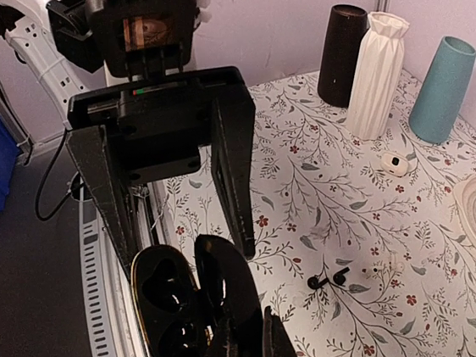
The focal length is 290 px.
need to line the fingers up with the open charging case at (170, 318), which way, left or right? left
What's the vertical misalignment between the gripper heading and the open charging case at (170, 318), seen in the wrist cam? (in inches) 0.2 inches up
